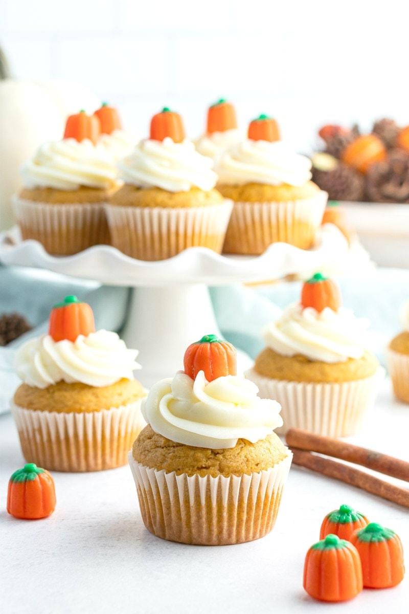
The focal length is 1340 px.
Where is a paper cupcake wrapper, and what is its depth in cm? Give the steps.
Position in the image: (209, 504)
Edge pixels: (139, 504), (279, 504)
Size in the image = 279 - 139 = 140 px
Real size ~ 6.0 cm
Depth = focal length * real size / size in the image = 1340 * 6.0 / 140 = 57.4 cm
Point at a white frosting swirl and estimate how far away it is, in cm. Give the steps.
Position in the image: (210, 411)
Edge pixels: (141, 406), (280, 416)
Size in the image = sqrt((280 - 141)**2 + (416 - 406)**2) = 139 px
Real size ~ 5.9 cm
Depth = focal length * real size / size in the image = 1340 * 5.9 / 139 = 56.9 cm
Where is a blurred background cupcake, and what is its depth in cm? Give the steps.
Position in the image: (166, 197)
Edge pixels: (162, 258), (171, 111)
Size in the image = sqrt((171 - 162)**2 + (258 - 111)**2) = 147 px
Real size ~ 8.2 cm
Depth = focal length * real size / size in the image = 1340 * 8.2 / 147 = 74.7 cm
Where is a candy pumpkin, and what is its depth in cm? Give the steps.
Position in the image: (332, 570)
Edge pixels: (330, 534), (334, 600)
Size in the image = sqrt((334 - 330)**2 + (600 - 534)**2) = 66 px
Real size ~ 2.6 cm
Depth = focal length * real size / size in the image = 1340 * 2.6 / 66 = 52.8 cm
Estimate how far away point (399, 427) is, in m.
0.745
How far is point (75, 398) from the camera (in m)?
0.658
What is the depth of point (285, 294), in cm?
96.0
